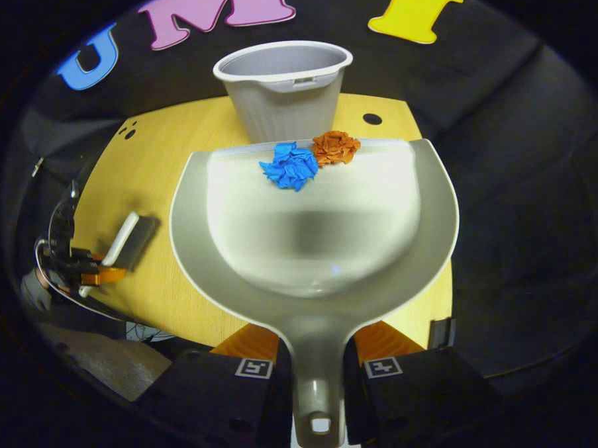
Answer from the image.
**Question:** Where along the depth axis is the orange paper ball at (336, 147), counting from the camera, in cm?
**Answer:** 17.3 centimeters

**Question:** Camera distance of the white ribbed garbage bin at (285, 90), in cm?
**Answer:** 22.9 centimeters

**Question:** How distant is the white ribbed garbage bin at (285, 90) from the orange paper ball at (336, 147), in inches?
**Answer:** 5.6 inches

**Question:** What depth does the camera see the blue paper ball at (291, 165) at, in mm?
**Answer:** 174 millimeters

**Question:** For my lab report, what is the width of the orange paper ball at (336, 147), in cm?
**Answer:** 4.4 centimeters

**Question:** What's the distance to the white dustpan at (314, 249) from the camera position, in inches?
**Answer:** 6.4 inches

